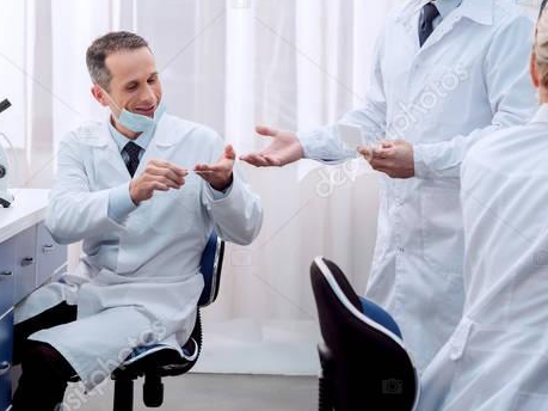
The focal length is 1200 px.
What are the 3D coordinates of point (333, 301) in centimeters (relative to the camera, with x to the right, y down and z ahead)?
(9, 14, 176)

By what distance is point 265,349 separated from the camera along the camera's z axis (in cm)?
494

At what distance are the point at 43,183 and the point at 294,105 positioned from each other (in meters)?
1.05

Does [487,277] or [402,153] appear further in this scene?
[402,153]

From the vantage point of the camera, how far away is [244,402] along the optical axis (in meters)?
4.46

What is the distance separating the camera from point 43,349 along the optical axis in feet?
9.33

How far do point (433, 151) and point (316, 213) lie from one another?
92.5 inches

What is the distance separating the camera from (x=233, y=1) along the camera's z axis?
4763 millimetres

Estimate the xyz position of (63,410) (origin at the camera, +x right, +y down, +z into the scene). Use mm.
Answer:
(-645, 629, 3728)

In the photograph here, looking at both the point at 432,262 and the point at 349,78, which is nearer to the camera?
the point at 432,262

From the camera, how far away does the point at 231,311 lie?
4.84m

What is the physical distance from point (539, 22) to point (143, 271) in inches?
56.8

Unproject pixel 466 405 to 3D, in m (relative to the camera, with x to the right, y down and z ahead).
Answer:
(0.29, 0.30, 1.80)

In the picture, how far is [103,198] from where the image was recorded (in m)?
2.89

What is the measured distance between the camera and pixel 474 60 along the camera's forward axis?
8.53 feet

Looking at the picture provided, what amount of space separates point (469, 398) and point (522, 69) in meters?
1.00

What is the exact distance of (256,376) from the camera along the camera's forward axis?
4.88 m

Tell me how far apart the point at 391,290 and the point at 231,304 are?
220 centimetres

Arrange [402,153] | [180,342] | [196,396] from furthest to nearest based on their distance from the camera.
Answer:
[196,396]
[180,342]
[402,153]

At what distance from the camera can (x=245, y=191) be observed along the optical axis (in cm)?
301

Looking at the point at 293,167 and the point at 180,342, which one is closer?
the point at 180,342

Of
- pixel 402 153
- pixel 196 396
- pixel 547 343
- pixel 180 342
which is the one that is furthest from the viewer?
pixel 196 396

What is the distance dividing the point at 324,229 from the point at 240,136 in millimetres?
499
